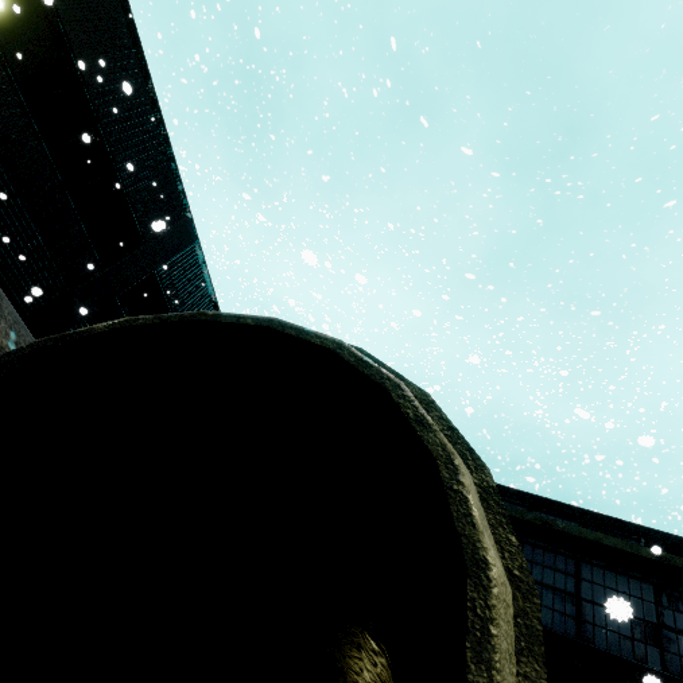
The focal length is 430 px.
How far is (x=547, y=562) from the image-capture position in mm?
7771

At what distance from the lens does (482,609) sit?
812mm

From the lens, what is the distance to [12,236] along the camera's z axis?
452 inches

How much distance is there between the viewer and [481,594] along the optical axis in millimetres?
833

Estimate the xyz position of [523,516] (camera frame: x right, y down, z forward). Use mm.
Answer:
(3574, 3426, 8209)

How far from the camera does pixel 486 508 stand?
1093 millimetres

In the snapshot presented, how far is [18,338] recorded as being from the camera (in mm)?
2183

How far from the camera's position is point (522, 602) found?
0.92 meters

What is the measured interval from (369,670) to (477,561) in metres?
3.61

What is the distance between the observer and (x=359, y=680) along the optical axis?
4.22 m

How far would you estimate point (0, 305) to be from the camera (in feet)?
6.95

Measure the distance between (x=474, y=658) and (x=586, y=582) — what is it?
8.74 metres

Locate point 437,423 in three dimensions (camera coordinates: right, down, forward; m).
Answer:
(0.30, 0.26, 1.32)

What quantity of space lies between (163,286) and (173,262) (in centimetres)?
101

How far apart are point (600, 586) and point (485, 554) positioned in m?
8.72

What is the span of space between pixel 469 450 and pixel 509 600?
41cm

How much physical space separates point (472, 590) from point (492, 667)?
129 millimetres

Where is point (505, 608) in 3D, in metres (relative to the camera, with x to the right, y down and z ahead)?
(0.34, 0.55, 0.86)
